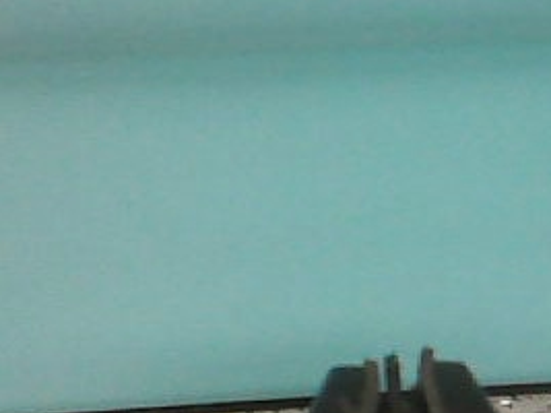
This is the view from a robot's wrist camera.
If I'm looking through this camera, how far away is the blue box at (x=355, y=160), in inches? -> About 7.7 inches.
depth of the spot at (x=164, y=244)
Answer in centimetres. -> About 20.7 centimetres.
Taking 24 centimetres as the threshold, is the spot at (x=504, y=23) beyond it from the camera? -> No.
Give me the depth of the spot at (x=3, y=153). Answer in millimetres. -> About 197 millimetres.
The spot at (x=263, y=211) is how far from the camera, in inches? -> About 8.0 inches.
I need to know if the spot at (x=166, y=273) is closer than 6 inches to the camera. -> No.
